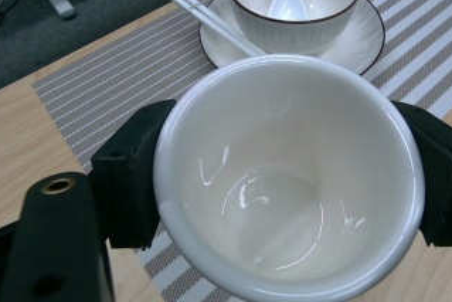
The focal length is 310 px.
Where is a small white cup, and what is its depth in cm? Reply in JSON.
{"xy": [289, 180], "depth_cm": 11.6}
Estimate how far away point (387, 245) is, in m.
0.076
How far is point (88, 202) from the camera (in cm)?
6.6
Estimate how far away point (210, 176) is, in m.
0.103
